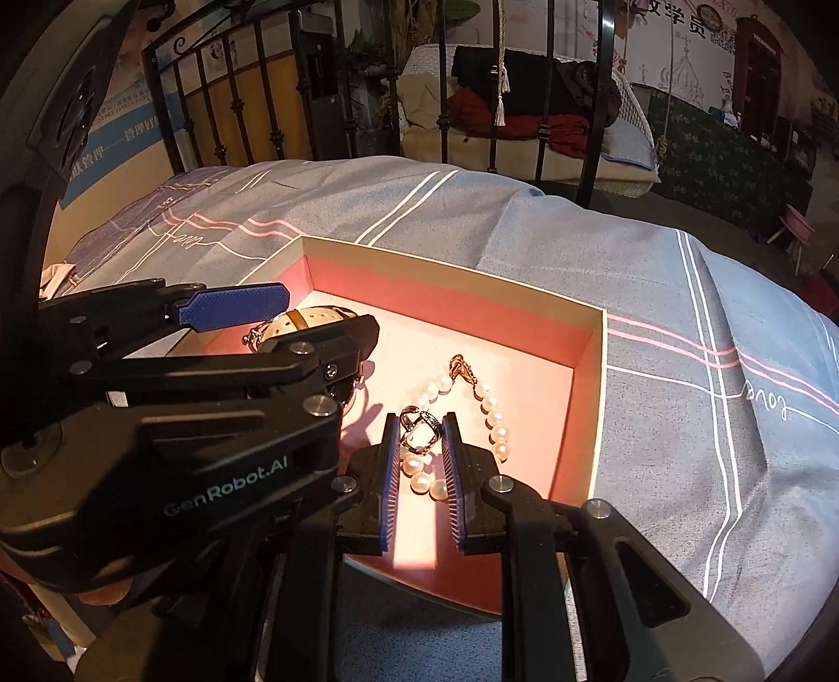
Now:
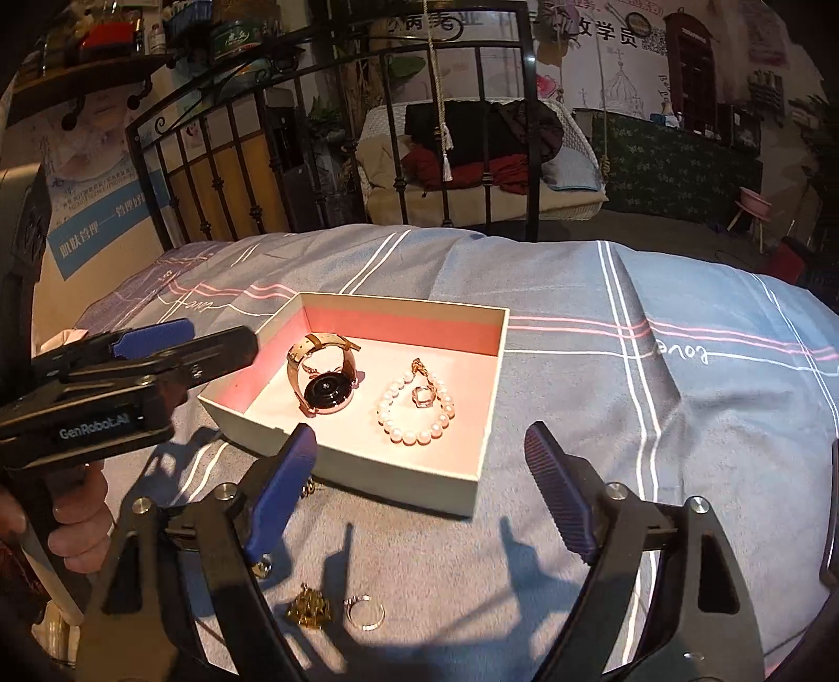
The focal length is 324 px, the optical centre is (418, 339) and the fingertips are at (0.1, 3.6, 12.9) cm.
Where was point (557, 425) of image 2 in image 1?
[636, 488]
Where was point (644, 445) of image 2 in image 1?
[723, 530]
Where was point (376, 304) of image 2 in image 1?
[406, 265]
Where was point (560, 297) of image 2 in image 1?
[642, 294]
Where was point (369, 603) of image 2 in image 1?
out of view
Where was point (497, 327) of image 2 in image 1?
[584, 329]
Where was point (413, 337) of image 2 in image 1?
[454, 319]
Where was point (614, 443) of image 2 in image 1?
[699, 526]
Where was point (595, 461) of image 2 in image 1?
[673, 550]
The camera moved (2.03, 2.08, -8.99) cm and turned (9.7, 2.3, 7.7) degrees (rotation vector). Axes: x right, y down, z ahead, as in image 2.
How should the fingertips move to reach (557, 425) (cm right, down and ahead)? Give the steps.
In image 1: (636, 488)
Lens distortion: too large to triangulate
Estimated depth ≈ 20.4 cm
Right of the camera ≈ 9.6 cm
Down from the camera ≈ 6.0 cm
From the fingertips = (right, down, depth) − fingertips = (9.6, 6.0, 20.4) − (0.1, 3.6, 12.9) = (9.5, 2.4, 7.5) cm
Is that point where the fingertips would close? no
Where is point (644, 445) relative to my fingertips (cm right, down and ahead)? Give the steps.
In image 1: (723, 530)
Lens distortion: too large to triangulate
Estimated depth ≈ 16.8 cm
Right of the camera ≈ 15.1 cm
Down from the camera ≈ 7.1 cm
From the fingertips = (right, down, depth) − fingertips = (15.1, 7.1, 16.8) − (0.1, 3.6, 12.9) = (15.0, 3.5, 3.9) cm
Is that point where the fingertips would close? no
